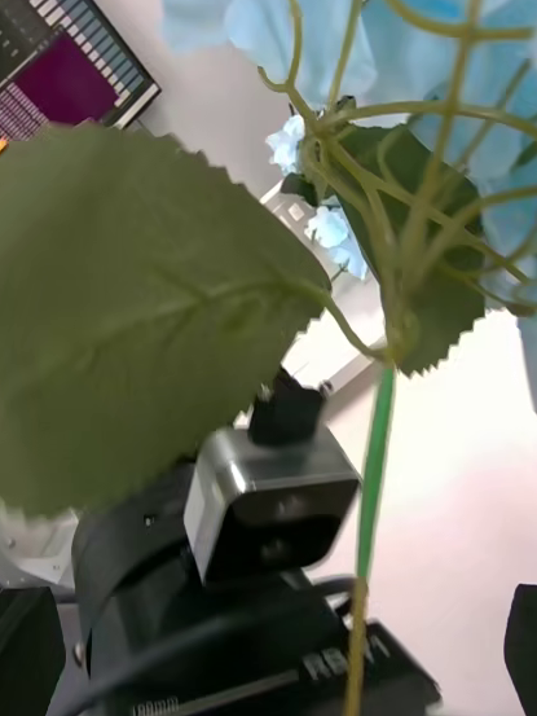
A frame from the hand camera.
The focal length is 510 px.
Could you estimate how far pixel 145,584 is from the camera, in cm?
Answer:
About 17.6 cm from the camera.
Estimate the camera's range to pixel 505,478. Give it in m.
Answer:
Close to 0.405 m.
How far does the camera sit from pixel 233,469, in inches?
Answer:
Roughly 5.2 in from the viewpoint.
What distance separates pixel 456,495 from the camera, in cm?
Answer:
The depth is 42.0 cm.
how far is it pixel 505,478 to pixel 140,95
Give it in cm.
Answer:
About 193.5 cm, straight-line.
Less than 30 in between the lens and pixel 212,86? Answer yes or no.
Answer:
no
